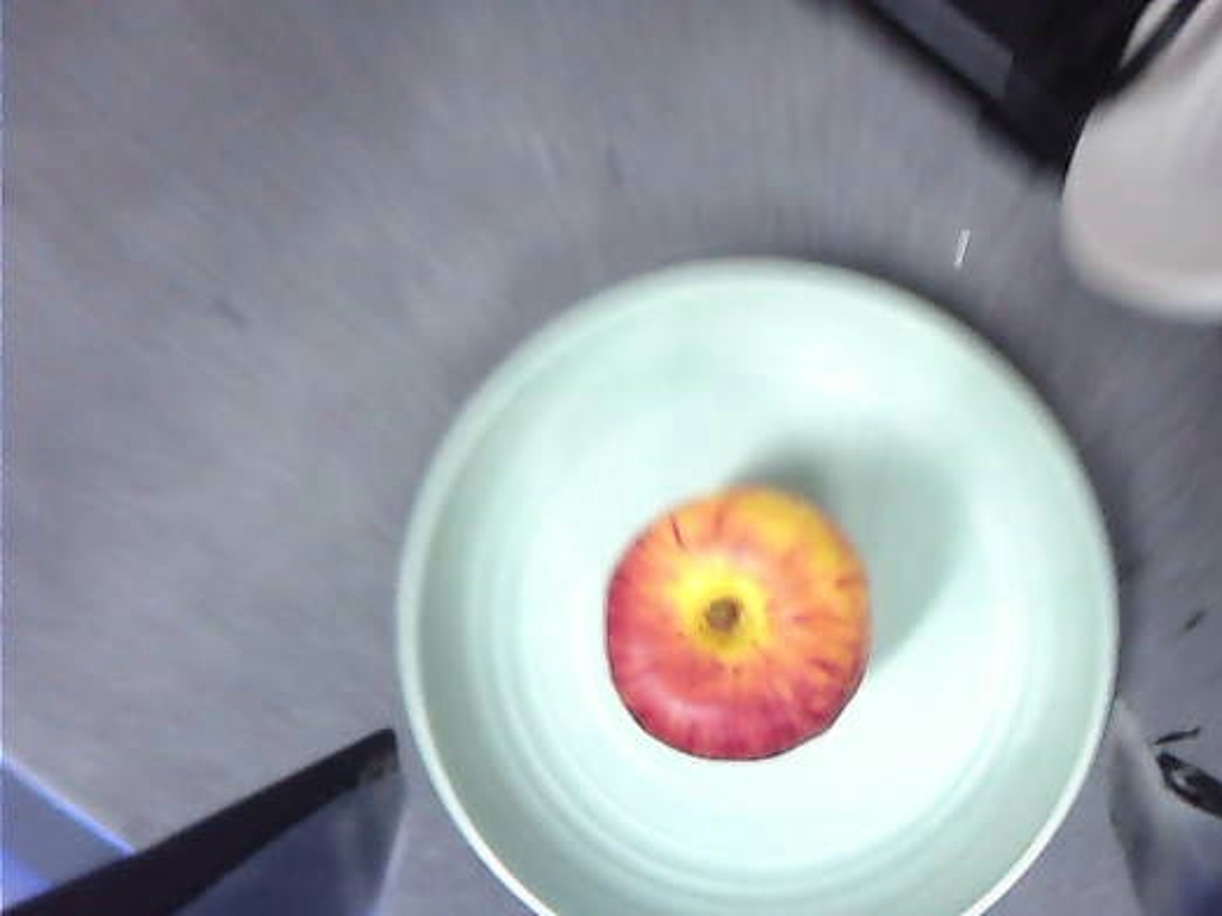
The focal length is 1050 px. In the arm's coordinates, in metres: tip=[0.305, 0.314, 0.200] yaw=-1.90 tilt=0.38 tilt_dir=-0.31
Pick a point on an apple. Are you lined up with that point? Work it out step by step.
Apple: pixel (739, 622)
Going straight down, the gripper lands at: (765, 672)
Gap right in the picture ≈ -0.006 m
Gap up in the picture ≈ 0.012 m
Picture right, in the arm's axes = (cos(yaw), sin(yaw)) = (cos(-1.90), sin(-1.90)) = (-0.323, -0.946)
Picture up, in the arm's axes = (-sin(yaw), cos(yaw)) = (0.946, -0.323)
Move = gap right · picture right + gap up · picture up = -0.006 · (-0.323, -0.946) + 0.012 · (0.946, -0.323) = (0.013, 0.002) m
Target = tip + move = (0.305, 0.314) + (0.013, 0.002) = (0.318, 0.316) m
Length of the move = √(0.013² + 0.002²) = 0.013 m
Lined up (within 0.02 m)? 0.013 < 0.02, so yes
